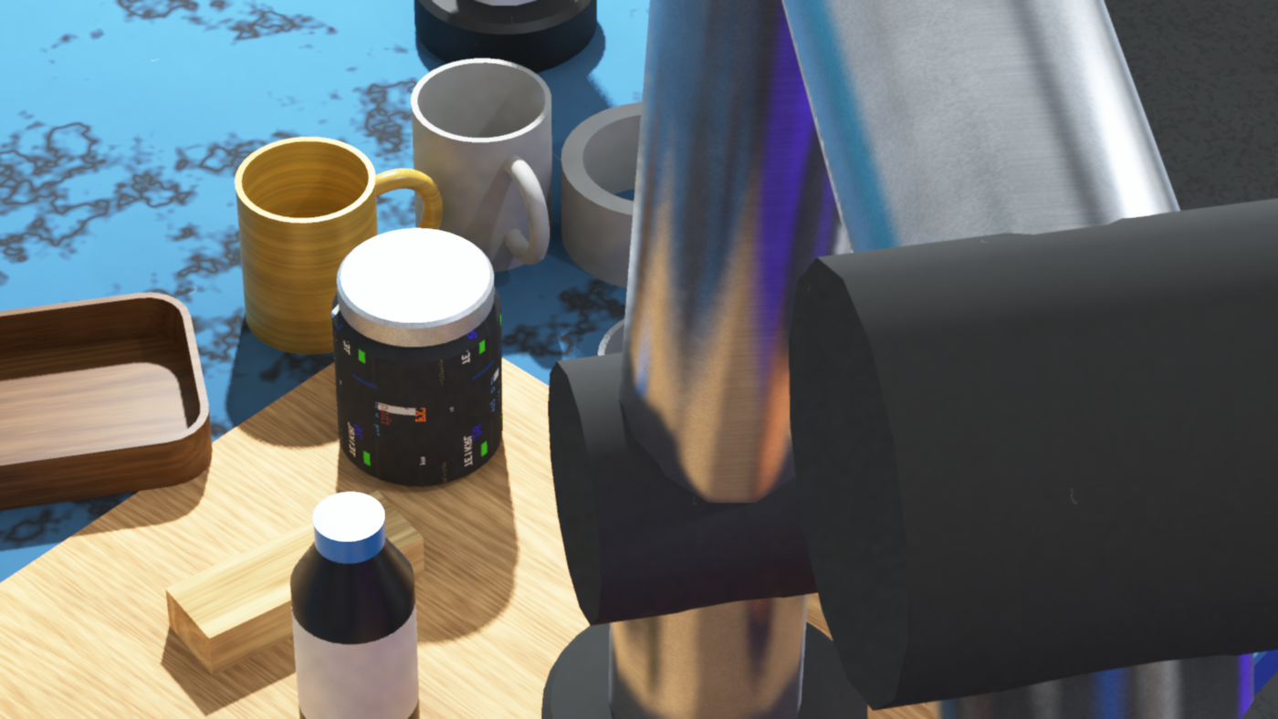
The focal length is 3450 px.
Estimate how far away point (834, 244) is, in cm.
125.5
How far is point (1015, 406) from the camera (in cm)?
76.9
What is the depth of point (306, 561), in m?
1.463
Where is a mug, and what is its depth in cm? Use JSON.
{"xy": [309, 233], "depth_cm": 166.8}
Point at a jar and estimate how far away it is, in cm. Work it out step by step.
Location: (418, 358)
Edge pixels: (414, 229), (420, 485)
Size in the image = sqrt((420 - 414)^2 + (485 - 229)^2) = 256 px
Physical size: about 12.1 cm
Depth = focal length * physical size / size in the image = 3450 * 12.1 / 256 = 163.1 cm
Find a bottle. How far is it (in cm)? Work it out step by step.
Location: (354, 617)
Edge pixels: (291, 609), (416, 604)
Size in the image = sqrt((416 - 291)^2 + (609 - 604)^2) = 125 px
Physical size: about 5.3 cm
Depth = focal length * physical size / size in the image = 3450 * 5.3 / 125 = 146.3 cm
